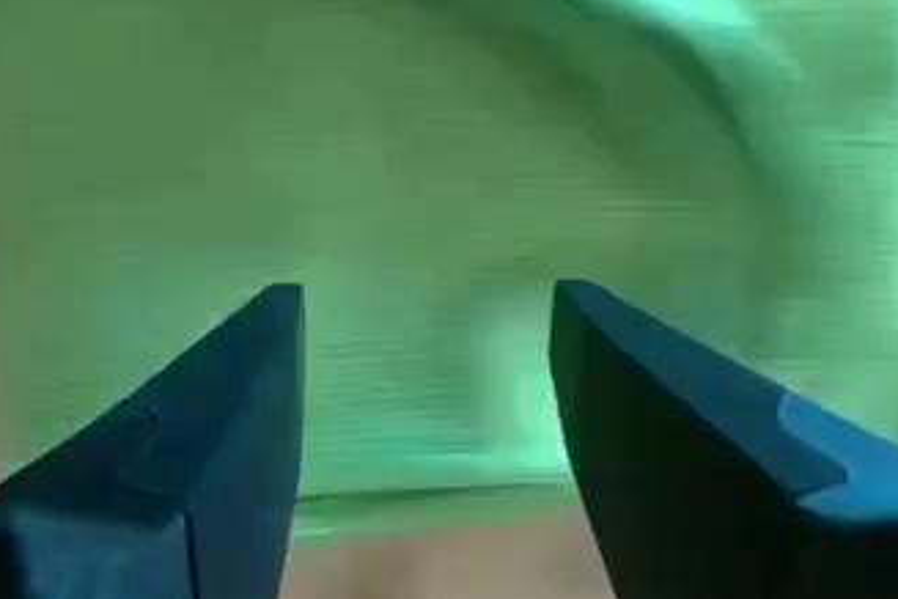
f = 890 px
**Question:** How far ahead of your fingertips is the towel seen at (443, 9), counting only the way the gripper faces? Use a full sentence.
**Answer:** In the pointing direction, the distance still to close between the jaws and the towel seen at (443, 9) is 2.3in.

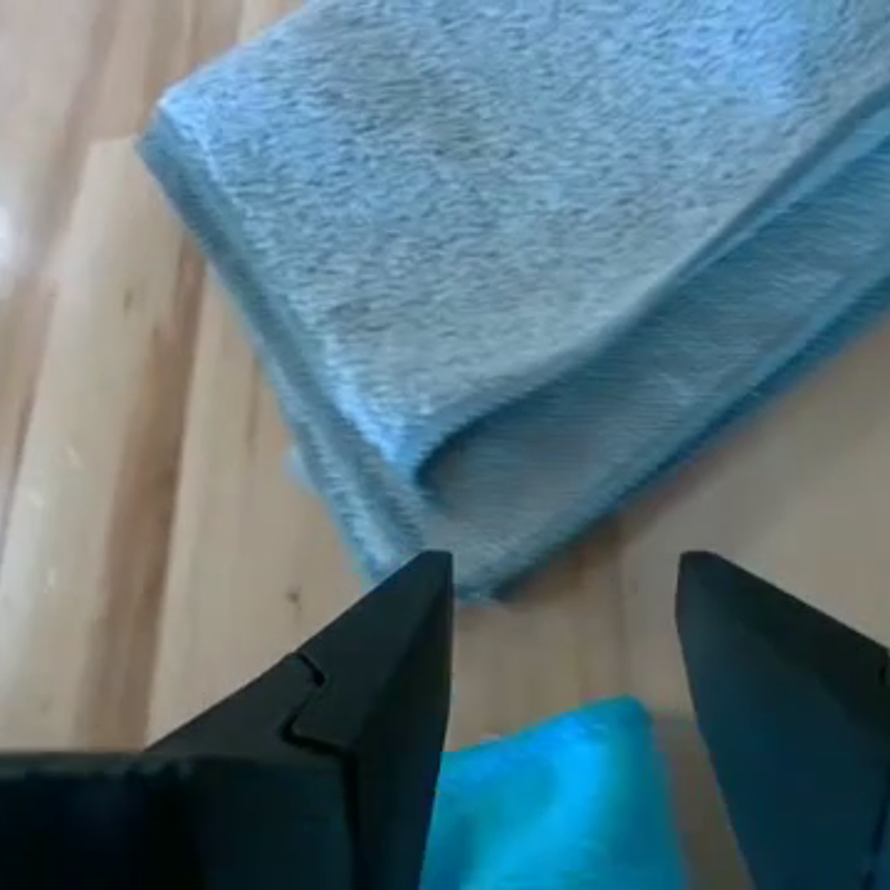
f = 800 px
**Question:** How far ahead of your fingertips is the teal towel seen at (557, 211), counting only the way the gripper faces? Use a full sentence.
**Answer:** In the pointing direction, the distance still to close between the jaws and the teal towel seen at (557, 211) is 3.2in.

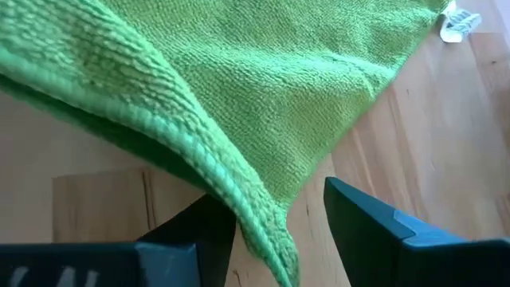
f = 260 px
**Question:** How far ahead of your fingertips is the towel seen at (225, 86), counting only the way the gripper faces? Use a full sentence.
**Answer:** In the pointing direction, the distance still to close between the jaws and the towel seen at (225, 86) is 1.0in.

